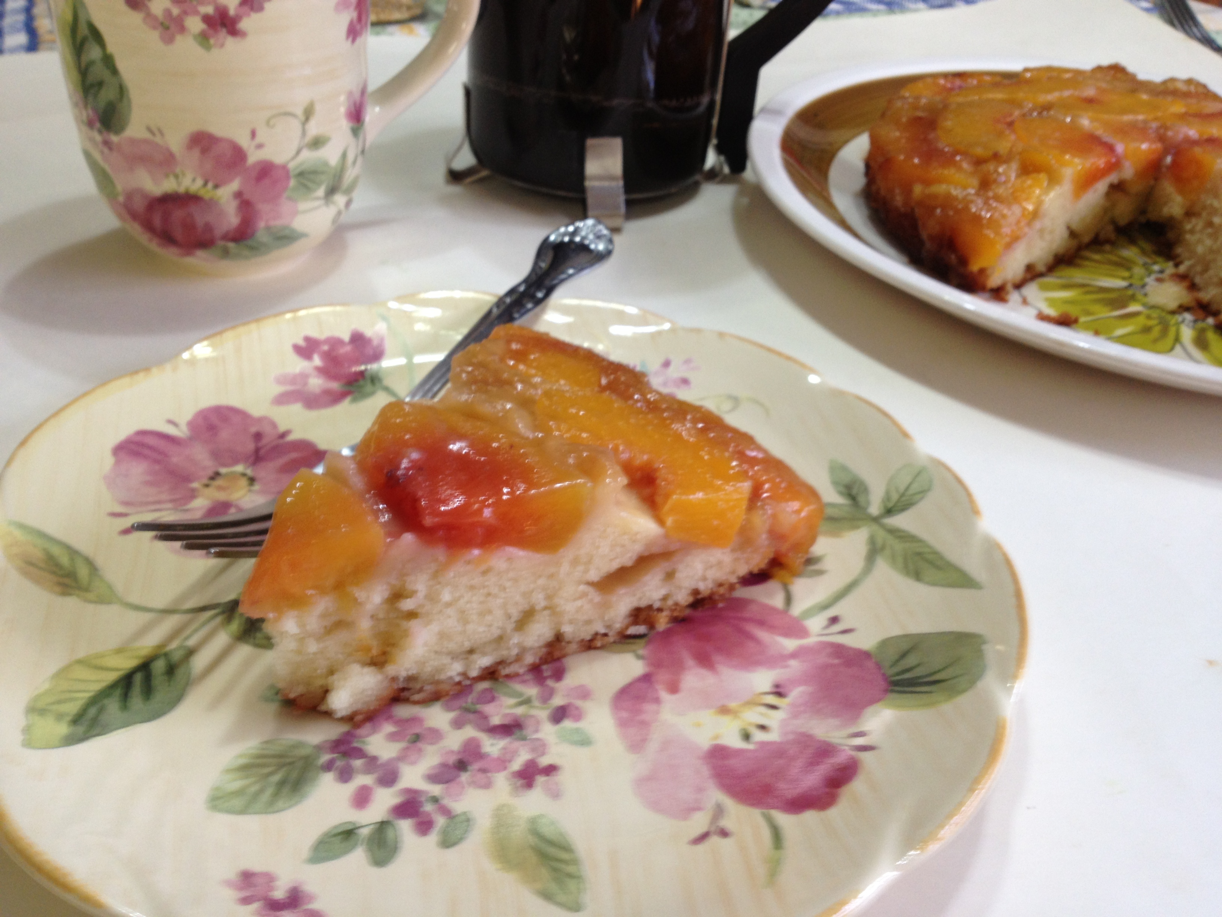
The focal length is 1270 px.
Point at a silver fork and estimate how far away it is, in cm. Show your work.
Position in the image: (506, 311)
Opposite edges: (187, 549), (609, 230)
Size in the image = sqrt((609 - 187)^2 + (549 - 230)^2) = 529 px
True size ≈ 12.5 cm
Distance from the camera = focal length * true size / size in the image = 1270 * 12.5 / 529 = 30.0 cm
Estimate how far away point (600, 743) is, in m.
0.215
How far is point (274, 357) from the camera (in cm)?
28.0
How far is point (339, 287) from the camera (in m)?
0.339
